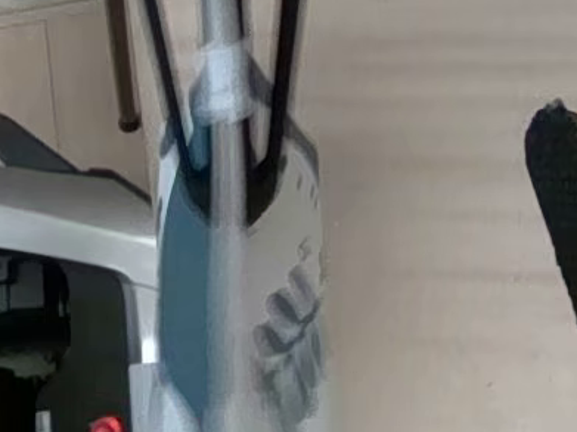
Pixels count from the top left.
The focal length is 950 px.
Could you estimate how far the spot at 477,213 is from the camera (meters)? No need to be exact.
~0.28 metres.
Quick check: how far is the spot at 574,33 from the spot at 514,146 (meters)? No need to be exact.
~0.04 metres.
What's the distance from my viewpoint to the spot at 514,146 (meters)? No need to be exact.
~0.29 metres.
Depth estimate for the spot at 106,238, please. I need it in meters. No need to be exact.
~0.82 metres.
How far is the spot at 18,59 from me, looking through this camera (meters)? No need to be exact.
~1.18 metres.
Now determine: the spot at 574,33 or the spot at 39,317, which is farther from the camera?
The spot at 39,317.
